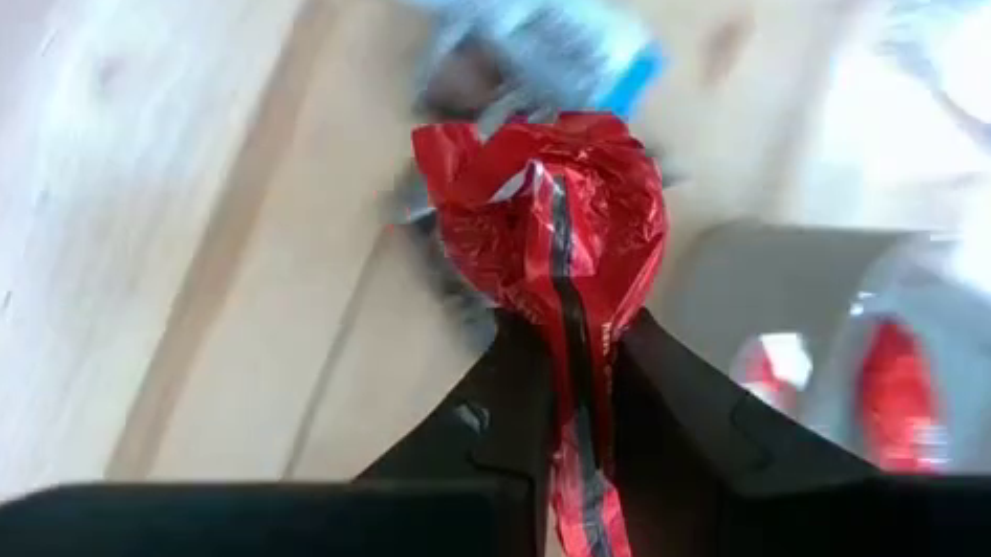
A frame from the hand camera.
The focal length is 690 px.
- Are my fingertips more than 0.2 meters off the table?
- No
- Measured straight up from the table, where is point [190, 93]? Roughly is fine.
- Its height is 0.00 meters.
